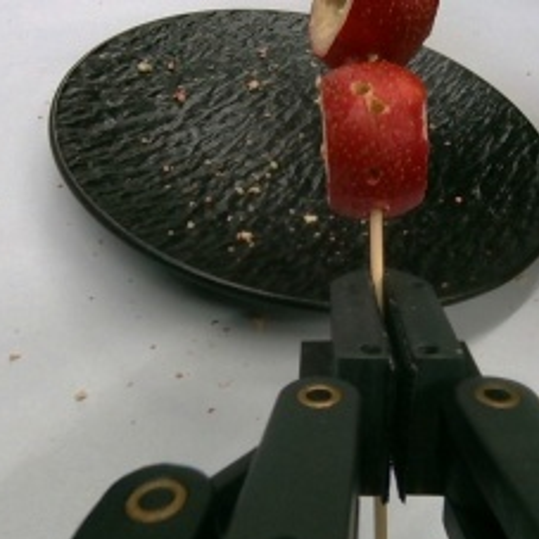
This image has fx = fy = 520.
Query: I'm curious how wide the red fruit slice located at (373, 96) is. Answer in cm. Reply in plain English.
Result: The span of the red fruit slice located at (373, 96) from edge to edge is 1.9 cm.
Query: Given the black textured plate located at (184, 115) and the skewer located at (376, 278), return the one closer to the camera. Reply in plain English.
Result: Between the black textured plate located at (184, 115) and the skewer located at (376, 278), the one closer to the camera is the skewer.
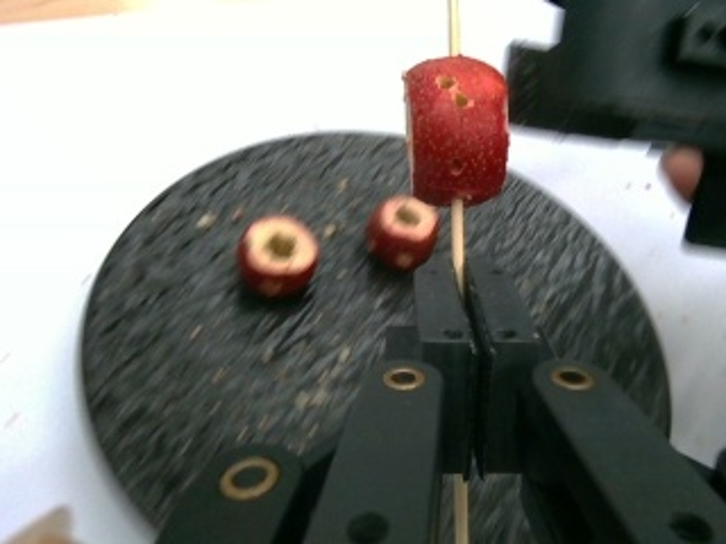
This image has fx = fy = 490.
Query: Given the red fruit slice located at (457, 130) and the black textured plate located at (221, 368), return the one closer to the camera. Reply in plain English.
Result: Between the red fruit slice located at (457, 130) and the black textured plate located at (221, 368), the one closer to the camera is the red fruit slice.
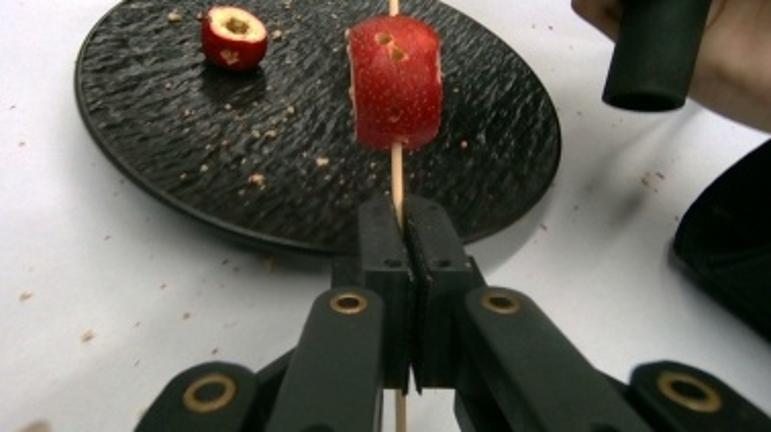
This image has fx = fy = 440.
Query: Given the red fruit slice located at (231, 29) and the black textured plate located at (204, 131), return the one closer to the camera. Reply in plain English.
Result: Between the red fruit slice located at (231, 29) and the black textured plate located at (204, 131), the one closer to the camera is the black textured plate.
